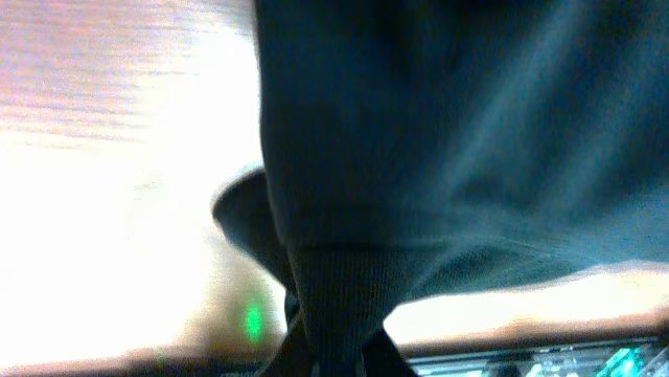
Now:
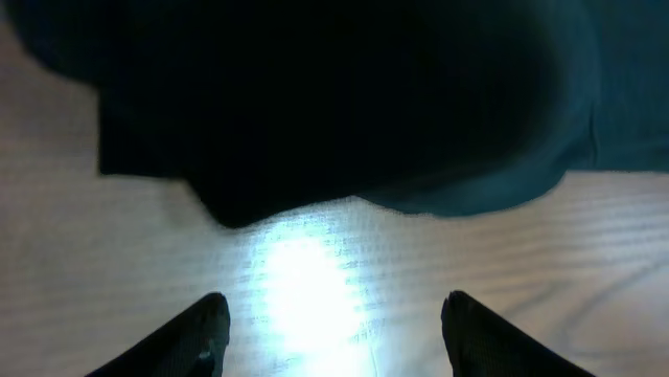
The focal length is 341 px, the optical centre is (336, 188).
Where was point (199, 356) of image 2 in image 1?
on the gripper
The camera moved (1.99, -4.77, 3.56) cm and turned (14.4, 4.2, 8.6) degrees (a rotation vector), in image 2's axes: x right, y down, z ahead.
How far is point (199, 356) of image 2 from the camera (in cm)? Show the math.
Match in image 1: it moves with the camera, so can't triangulate
Depth ≈ 7.7 cm
